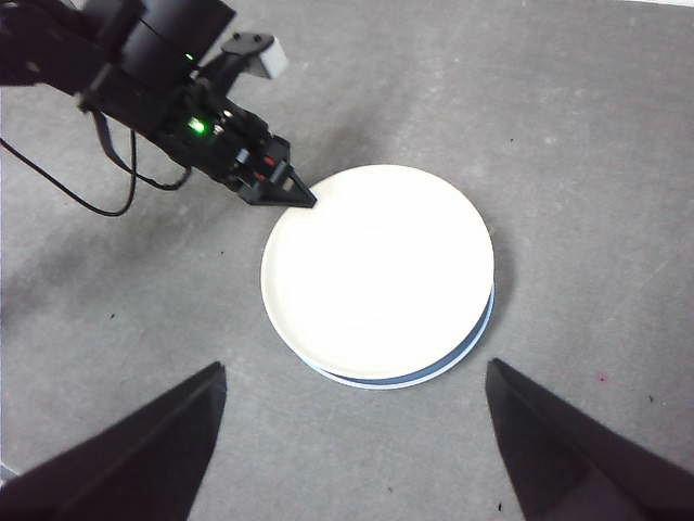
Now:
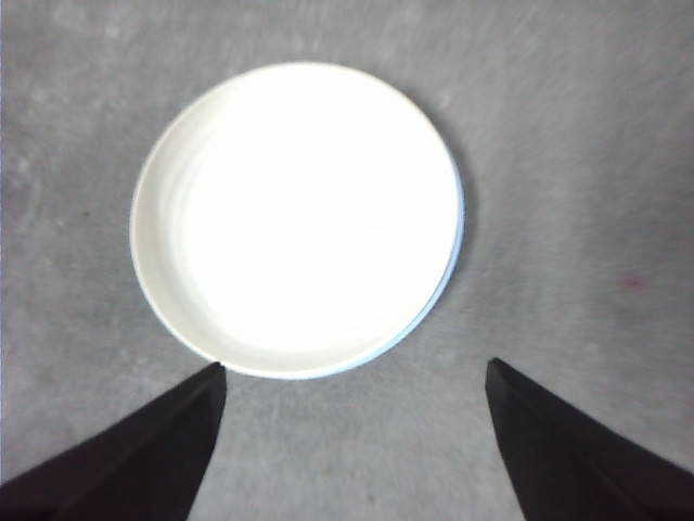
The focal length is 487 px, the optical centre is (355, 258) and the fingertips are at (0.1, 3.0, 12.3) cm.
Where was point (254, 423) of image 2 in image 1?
[314, 420]
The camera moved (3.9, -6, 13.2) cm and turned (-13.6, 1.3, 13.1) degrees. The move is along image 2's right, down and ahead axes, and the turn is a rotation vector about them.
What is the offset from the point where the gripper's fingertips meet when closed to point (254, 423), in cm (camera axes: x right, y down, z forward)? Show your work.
In image 1: (314, 420)
Lens distortion: small
With the camera's turn undone = (314, 420) rotated by (13.6, -1.3, -13.1) degrees = (328, 306)
Parallax in y = 306 - 423 = -117 px
Pixels from centre = 306 - 258 = 48 px
Depth = (focal length * move down - pixels from centre * move ahead) / parallax = (487 * (-6) - 48 * 13.2) / (-117) = (-2922 - 633.6) / (-117) = -3555.6 / (-117) = 30.4 cm
Right of the camera = (x - centre x) * depth / focal length = (254 - 355) * 30.4 / 487 = -6.3 cm
Down from the camera = (y - centre y) * depth / focal length = (423 - 258) * 30.4 / 487 = 10.3 cm
From the fingertips = (right, down, depth) - fingertips = (-6.3, 10.3, 30.4) - (0.1, 3.0, 12.3) = (-6.4, 7.3, 18.1) cm
Between the fingers? no
